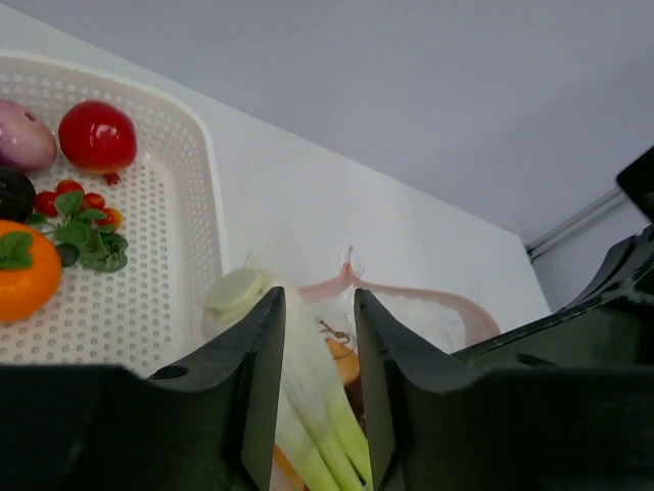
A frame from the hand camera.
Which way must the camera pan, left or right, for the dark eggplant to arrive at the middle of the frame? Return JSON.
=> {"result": "left"}
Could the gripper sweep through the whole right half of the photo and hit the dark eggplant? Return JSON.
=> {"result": "no"}
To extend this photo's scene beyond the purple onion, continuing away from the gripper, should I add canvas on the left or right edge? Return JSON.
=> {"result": "left"}
